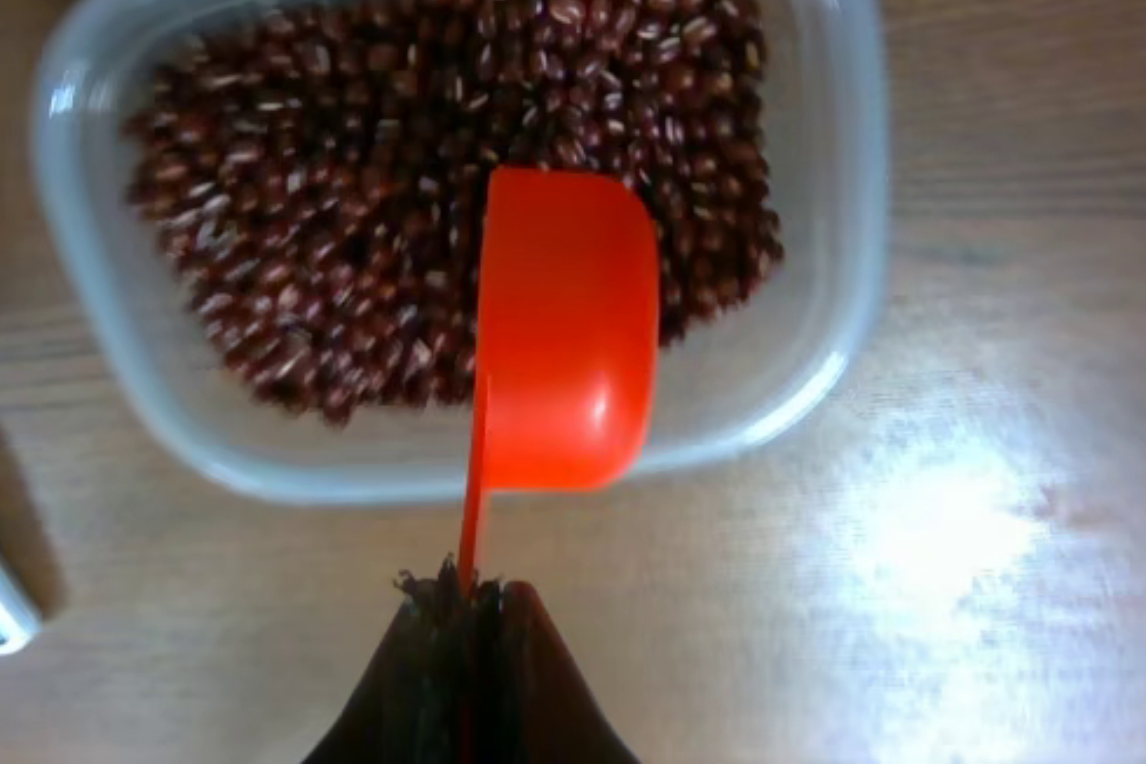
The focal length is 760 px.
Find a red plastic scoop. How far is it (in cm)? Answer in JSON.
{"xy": [568, 296], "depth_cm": 11.4}
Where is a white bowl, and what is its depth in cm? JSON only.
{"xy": [755, 366], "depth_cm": 16.0}
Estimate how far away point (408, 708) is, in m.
0.062
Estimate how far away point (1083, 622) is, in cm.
24.7
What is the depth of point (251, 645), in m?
0.299
